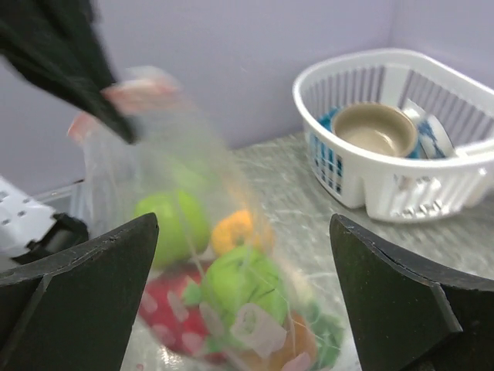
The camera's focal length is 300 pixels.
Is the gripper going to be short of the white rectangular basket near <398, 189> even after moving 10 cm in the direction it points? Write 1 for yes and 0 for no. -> 1
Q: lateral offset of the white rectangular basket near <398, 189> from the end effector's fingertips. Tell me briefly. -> Around 23.2 cm to the right.
